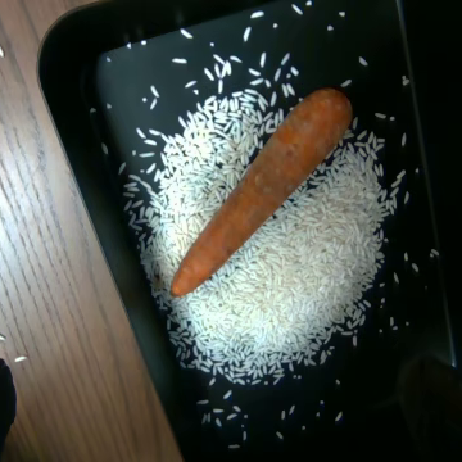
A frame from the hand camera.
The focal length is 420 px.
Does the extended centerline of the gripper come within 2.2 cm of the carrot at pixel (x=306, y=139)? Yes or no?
no
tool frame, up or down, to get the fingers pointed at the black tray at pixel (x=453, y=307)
down
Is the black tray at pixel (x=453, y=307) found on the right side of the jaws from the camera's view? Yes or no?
yes
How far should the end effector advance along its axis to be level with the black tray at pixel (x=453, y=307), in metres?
0.135
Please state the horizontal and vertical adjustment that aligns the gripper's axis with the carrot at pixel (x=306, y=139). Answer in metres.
right: 0.048, up: 0.025
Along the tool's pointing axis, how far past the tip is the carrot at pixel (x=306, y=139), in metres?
0.123
